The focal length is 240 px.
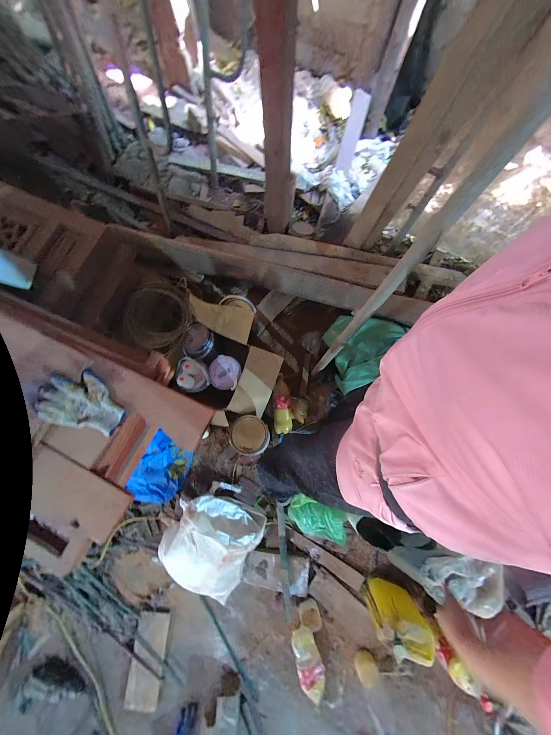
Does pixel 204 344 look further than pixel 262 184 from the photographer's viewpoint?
No

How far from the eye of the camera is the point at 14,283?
0.85 meters

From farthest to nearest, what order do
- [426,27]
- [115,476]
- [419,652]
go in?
[426,27], [419,652], [115,476]

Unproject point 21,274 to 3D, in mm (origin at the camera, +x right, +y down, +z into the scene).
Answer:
(-924, -340, 858)

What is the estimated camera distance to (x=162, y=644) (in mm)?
1065

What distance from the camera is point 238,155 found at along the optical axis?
55.38 inches

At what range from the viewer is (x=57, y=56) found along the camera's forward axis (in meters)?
1.49

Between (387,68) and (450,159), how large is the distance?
28.23 inches

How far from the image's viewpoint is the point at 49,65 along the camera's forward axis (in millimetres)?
1576

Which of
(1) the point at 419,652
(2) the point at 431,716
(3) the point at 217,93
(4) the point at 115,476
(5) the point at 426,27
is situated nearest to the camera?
(4) the point at 115,476

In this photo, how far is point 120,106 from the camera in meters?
1.54

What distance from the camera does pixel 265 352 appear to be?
3.894 ft

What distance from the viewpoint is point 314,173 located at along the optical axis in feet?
4.28

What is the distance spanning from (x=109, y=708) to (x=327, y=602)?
1.01m

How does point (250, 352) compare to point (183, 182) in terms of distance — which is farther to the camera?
point (183, 182)

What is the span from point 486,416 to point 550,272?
110mm

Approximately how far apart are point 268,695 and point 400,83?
307.3 cm

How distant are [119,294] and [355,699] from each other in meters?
2.05

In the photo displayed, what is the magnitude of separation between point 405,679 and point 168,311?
1981 millimetres

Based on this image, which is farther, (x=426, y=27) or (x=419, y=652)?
(x=426, y=27)

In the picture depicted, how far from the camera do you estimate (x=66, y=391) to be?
576 millimetres

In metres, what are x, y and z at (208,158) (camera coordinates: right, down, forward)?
(-0.419, -1.299, 1.464)

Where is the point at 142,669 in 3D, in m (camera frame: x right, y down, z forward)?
(-0.585, 1.332, 1.039)
